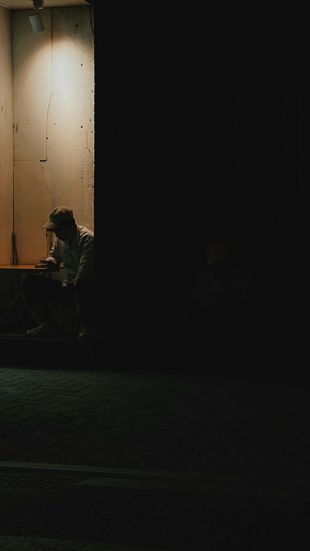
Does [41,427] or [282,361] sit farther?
[282,361]

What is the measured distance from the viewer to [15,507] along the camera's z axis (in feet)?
16.3

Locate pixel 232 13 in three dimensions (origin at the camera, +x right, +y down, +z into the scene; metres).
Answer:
(0.84, -2.82, 9.10)

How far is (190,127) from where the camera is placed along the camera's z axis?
9.38 meters

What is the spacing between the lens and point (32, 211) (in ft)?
38.1

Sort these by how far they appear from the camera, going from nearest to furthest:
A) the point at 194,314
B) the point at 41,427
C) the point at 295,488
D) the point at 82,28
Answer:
the point at 295,488 < the point at 41,427 < the point at 194,314 < the point at 82,28

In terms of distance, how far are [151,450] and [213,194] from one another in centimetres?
405

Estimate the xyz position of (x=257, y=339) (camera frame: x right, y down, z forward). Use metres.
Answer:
(1.10, 0.69, 9.08)

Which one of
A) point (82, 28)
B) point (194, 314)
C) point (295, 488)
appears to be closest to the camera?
point (295, 488)

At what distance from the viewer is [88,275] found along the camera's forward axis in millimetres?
9859

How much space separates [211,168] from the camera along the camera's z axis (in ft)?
31.1

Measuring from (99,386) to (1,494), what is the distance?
3172 mm

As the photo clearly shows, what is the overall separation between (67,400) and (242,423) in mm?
1738

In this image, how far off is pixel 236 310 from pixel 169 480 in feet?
11.9

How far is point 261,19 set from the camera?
9.05 metres

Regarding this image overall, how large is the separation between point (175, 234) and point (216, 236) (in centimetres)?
46

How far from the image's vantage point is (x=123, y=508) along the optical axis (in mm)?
4910

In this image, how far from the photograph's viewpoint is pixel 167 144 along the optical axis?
30.8 ft

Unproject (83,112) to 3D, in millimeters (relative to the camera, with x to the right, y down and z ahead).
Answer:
(-956, -2179, 11336)

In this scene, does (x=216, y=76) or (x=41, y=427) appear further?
(x=216, y=76)

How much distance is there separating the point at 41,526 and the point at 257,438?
7.43ft

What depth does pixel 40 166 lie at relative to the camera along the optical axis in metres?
11.6

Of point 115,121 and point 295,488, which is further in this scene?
point 115,121
